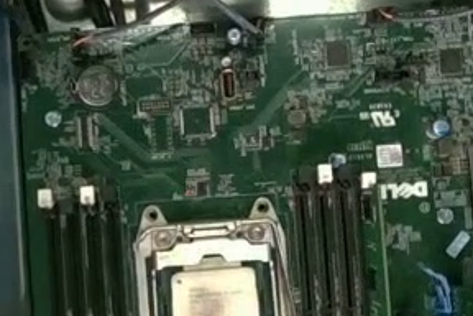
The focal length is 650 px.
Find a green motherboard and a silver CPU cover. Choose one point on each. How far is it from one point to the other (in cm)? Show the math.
Green motherboard: pixel (413, 170), depth ≈ 33.1 cm
Silver CPU cover: pixel (212, 277), depth ≈ 32.0 cm
Offset in the image plane ≈ 11.5 cm
Depth offset = 33.1 - 32.0 = 1.1 cm
Total distance = √(offset in the image plane² + depth offset²) = √(11.5² + 1.1²) = 11.6 cm
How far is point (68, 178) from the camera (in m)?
0.329
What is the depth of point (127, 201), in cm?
32.9
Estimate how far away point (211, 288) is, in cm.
31.9
